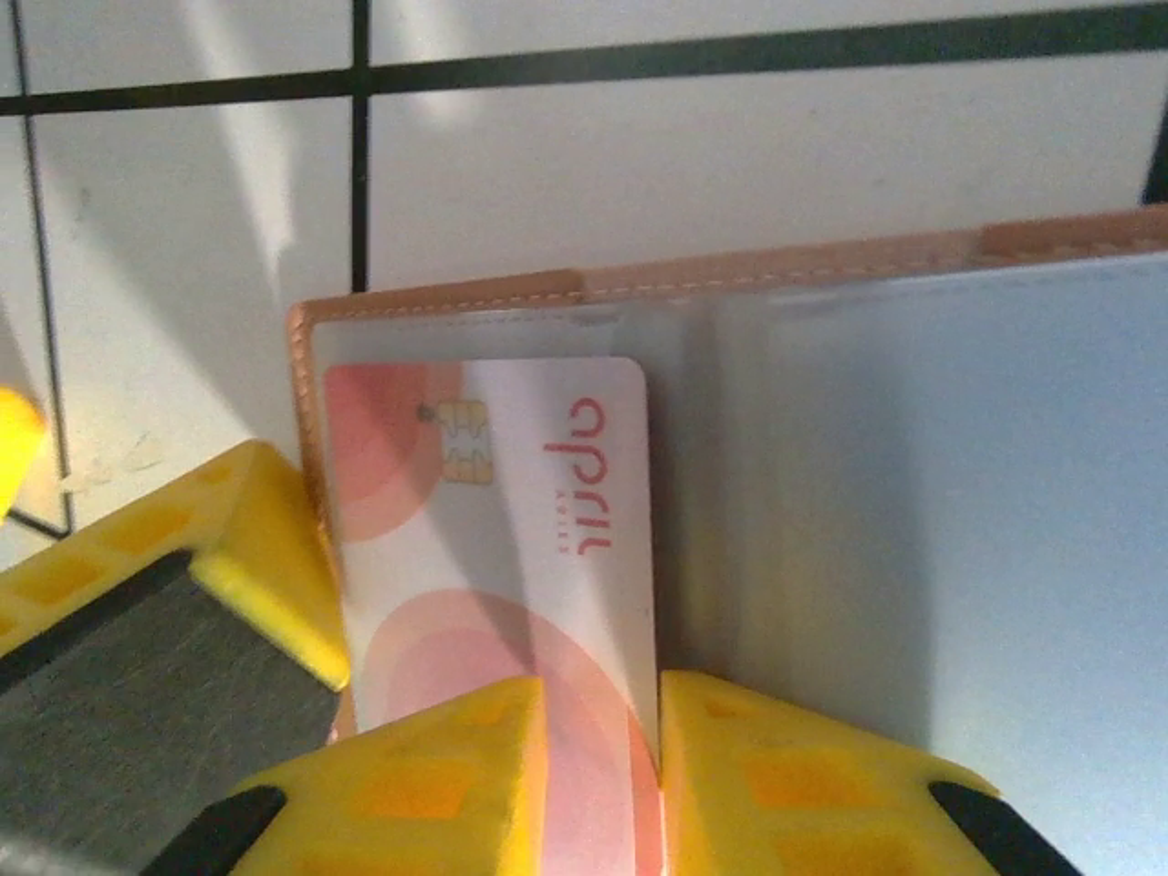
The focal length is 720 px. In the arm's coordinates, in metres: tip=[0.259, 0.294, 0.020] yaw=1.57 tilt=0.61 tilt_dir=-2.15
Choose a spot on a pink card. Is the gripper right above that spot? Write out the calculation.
Pink card: at (488, 488)
Where the gripper would land: (603, 708)
Offset right in the picture ≈ -0.016 m
Offset up in the picture ≈ 0.028 m
Picture right, in the arm's axes = (cos(yaw), sin(yaw)) = (cos(1.57), sin(1.57)) = (0.001, 1.000)
Picture up, in the arm's axes = (-sin(yaw), cos(yaw)) = (-1.000, 0.001)
Move = offset right × picture right + offset up × picture up = -0.016 × (0.001, 1.000) + 0.028 × (-1.000, 0.001) = (-0.028, -0.016) m
Goal = tip + move = (0.259, 0.294) + (-0.028, -0.016) = (0.231, 0.278) m
Length of the move = √((-0.028)² + (-0.016)²) = 0.032 m
Lined up (within 0.02 m)? 0.032 ≥ 0.02, so no
